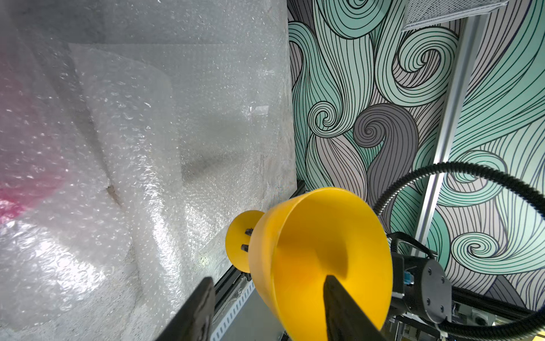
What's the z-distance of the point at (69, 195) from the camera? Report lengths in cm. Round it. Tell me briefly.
Approximately 19 cm.

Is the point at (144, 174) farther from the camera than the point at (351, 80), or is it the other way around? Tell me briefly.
The point at (351, 80), by depth.

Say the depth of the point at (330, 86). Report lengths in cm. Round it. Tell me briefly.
Roughly 60 cm.

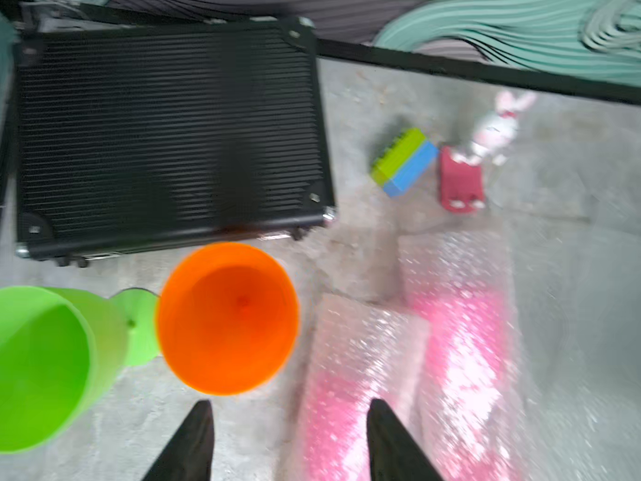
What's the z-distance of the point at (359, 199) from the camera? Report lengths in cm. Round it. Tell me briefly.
Approximately 37 cm.

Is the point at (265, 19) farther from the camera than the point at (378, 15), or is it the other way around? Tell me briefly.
The point at (378, 15), by depth.

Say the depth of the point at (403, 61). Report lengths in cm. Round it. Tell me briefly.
Roughly 41 cm.

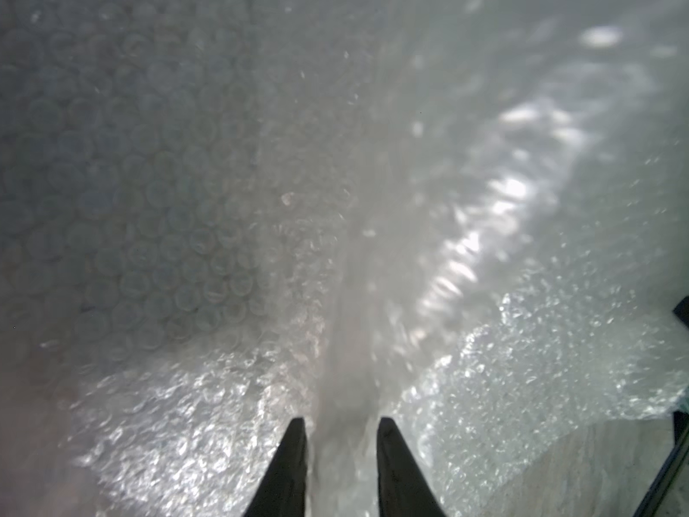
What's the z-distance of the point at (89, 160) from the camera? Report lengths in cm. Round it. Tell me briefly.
Approximately 10 cm.

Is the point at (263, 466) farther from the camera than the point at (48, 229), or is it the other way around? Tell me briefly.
The point at (263, 466), by depth.

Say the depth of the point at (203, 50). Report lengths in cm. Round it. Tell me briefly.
Roughly 11 cm.

